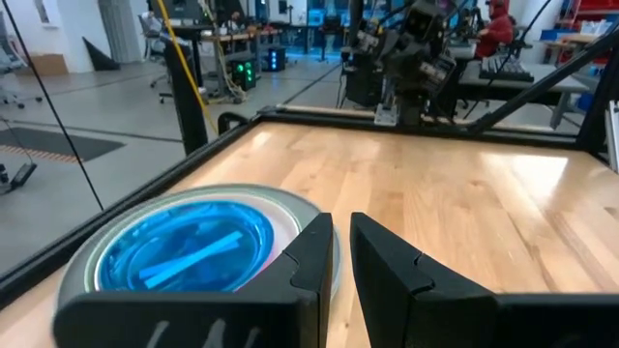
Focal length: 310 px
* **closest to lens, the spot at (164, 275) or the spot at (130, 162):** The spot at (164, 275)
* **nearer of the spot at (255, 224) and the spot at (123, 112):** The spot at (255, 224)
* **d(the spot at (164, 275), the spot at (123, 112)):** 4.210 m
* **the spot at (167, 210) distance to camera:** 0.357 m
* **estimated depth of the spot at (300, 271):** 0.065 m
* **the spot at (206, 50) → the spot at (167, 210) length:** 5.167 m
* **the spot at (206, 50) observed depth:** 4.875 m
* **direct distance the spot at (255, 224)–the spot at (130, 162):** 2.649 m
